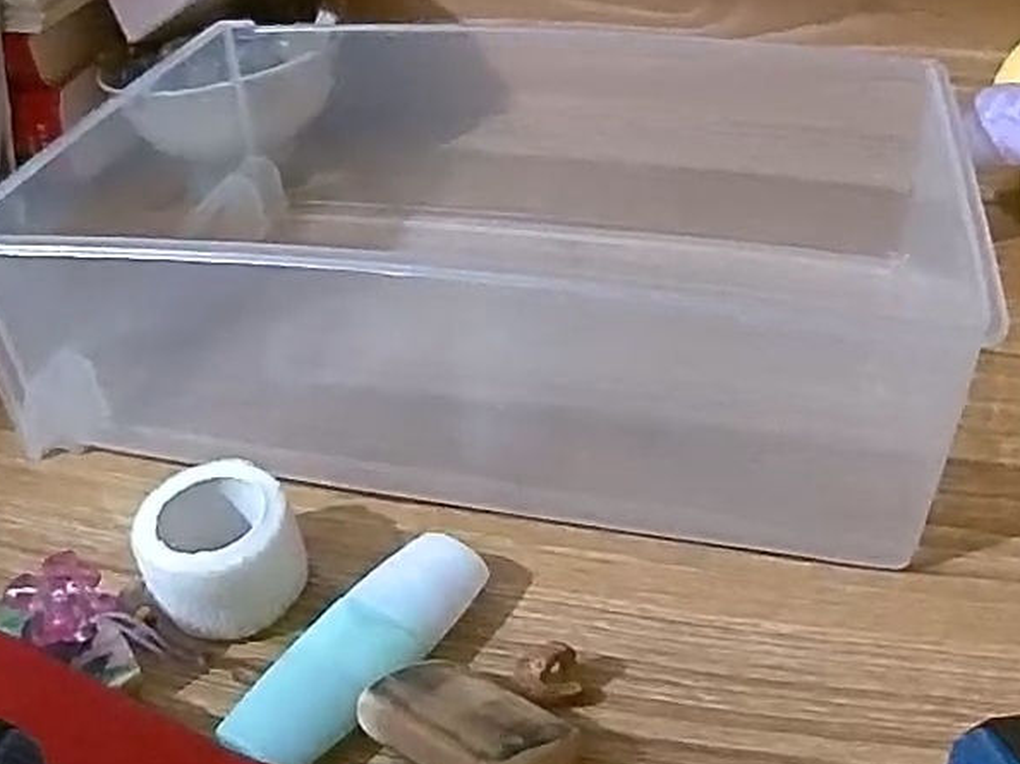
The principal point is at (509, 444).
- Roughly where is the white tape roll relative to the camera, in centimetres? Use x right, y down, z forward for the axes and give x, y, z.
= (-6.7, 2.7, 25.2)
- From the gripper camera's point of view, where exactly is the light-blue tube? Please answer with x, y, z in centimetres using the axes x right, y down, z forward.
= (-3.0, 4.6, 22.2)
